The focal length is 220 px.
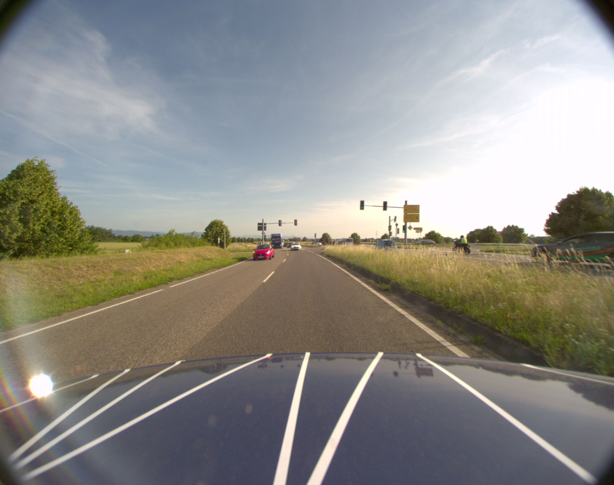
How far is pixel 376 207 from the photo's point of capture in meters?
33.3

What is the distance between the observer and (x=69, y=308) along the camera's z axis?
18.7ft

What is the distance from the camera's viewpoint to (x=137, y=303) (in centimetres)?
666

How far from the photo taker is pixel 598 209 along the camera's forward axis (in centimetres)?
2378

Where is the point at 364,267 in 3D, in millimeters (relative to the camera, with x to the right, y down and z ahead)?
(2668, 1053, 10201)

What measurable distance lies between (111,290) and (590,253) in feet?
62.6

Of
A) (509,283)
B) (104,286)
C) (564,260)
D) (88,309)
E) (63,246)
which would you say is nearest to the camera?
(509,283)

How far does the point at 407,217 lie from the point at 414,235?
298 centimetres

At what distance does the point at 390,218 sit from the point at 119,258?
2032 inches

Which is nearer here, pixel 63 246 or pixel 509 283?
pixel 509 283

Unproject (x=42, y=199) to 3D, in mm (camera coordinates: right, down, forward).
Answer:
(-13749, -2318, 11162)

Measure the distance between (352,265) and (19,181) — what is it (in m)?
18.5

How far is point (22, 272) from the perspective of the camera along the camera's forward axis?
6483 millimetres

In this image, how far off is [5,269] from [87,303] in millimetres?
3023

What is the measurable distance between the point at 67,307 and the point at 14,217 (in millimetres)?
9063

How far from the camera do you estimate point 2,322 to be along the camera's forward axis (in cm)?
474

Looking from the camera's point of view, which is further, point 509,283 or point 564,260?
point 564,260

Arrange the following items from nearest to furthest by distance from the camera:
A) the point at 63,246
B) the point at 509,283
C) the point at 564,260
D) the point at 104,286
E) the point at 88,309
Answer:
the point at 509,283 → the point at 88,309 → the point at 104,286 → the point at 564,260 → the point at 63,246

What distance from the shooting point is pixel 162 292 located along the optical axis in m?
8.04

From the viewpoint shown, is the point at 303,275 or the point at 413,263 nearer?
the point at 413,263

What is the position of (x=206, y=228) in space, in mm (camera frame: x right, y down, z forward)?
(-21931, -3557, 46591)

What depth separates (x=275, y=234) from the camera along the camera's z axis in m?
54.7

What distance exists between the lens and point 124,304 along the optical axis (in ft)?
21.6
